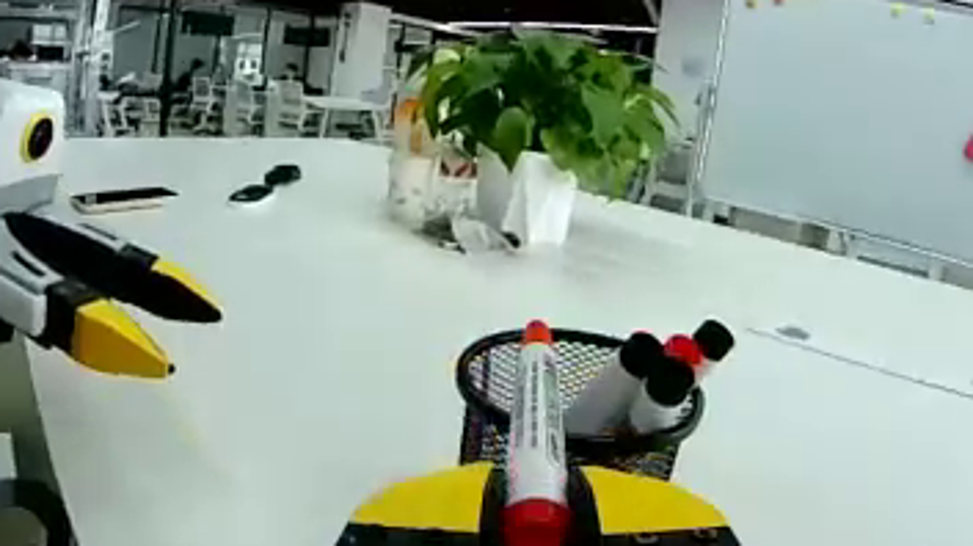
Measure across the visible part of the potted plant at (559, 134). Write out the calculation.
Real size ~ 24.7 cm
Edges: (496, 35), (596, 191)
Size in the image = sqrt((596 - 496)**2 + (191 - 35)**2) = 185 px
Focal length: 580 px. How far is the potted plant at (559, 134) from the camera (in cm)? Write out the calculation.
Distance from the camera = focal length * real size / size in the image = 580 * 24.7 / 185 = 77.4 cm
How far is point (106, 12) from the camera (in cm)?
155.2
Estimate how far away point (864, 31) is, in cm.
116.3
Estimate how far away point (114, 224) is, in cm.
59.2
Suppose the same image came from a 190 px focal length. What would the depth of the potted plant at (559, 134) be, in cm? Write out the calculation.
Distance from the camera = focal length * real size / size in the image = 190 * 24.7 / 185 = 25.4 cm
